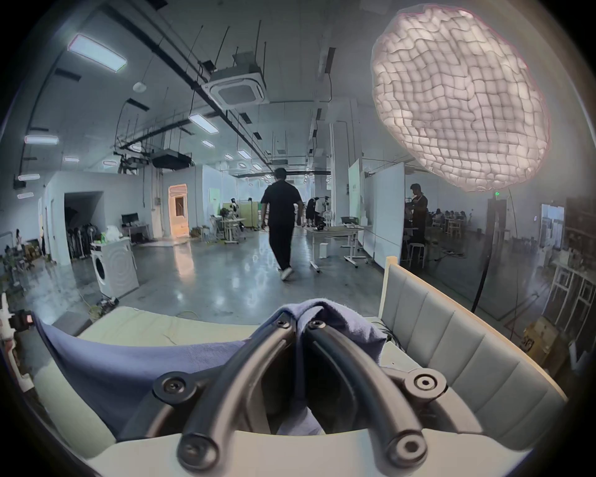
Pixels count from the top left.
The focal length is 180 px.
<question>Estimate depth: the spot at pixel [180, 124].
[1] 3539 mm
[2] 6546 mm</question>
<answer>[1]</answer>
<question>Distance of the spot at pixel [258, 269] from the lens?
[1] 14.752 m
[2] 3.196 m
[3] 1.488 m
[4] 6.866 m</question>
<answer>[2]</answer>
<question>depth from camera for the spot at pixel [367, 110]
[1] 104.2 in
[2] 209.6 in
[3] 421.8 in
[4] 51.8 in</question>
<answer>[2]</answer>
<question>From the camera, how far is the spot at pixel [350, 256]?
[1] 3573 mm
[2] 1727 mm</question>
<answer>[1]</answer>
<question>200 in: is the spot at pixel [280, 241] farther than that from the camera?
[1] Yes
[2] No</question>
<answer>[2]</answer>
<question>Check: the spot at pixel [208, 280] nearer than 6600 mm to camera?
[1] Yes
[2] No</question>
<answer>[1]</answer>
